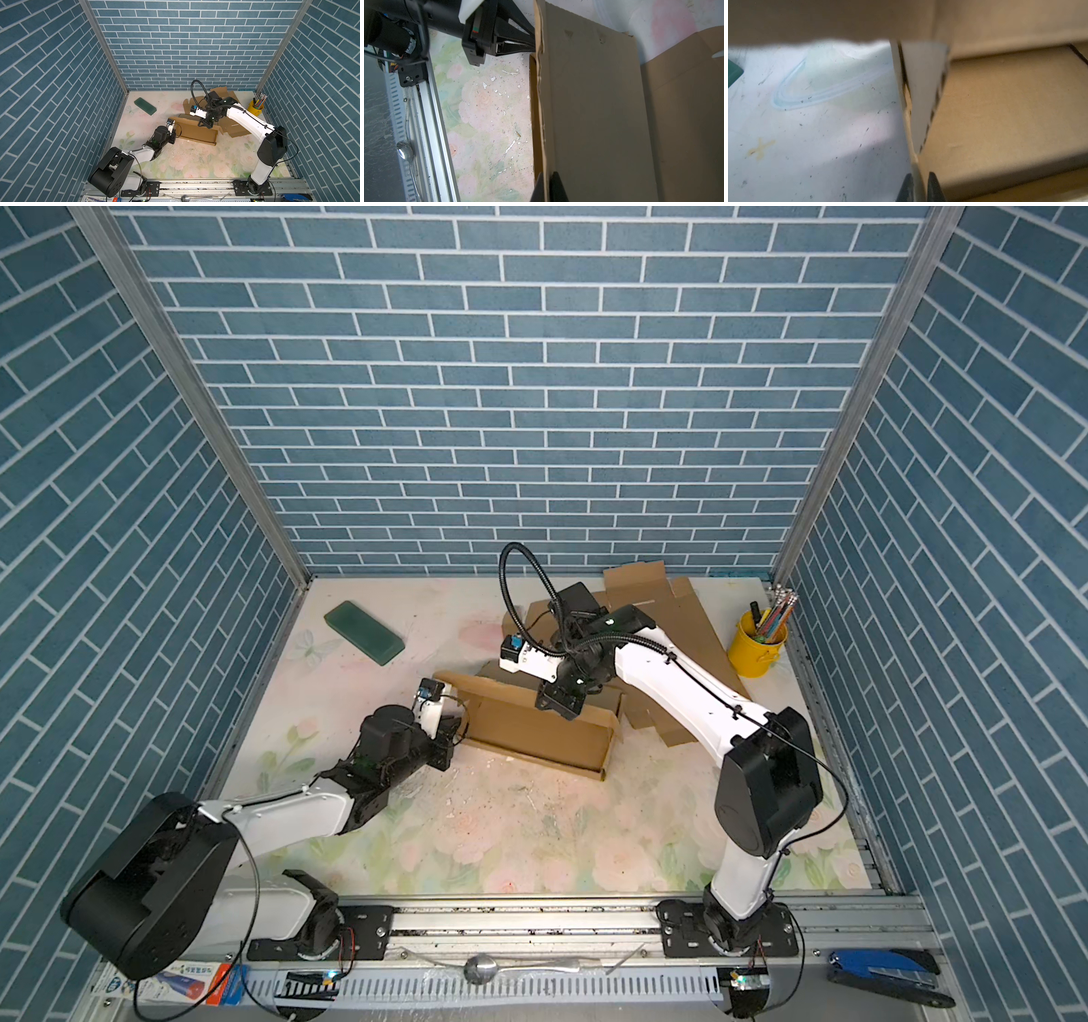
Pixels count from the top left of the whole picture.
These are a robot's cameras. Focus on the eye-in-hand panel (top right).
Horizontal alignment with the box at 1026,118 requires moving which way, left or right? right
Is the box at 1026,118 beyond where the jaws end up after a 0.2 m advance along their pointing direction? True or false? false
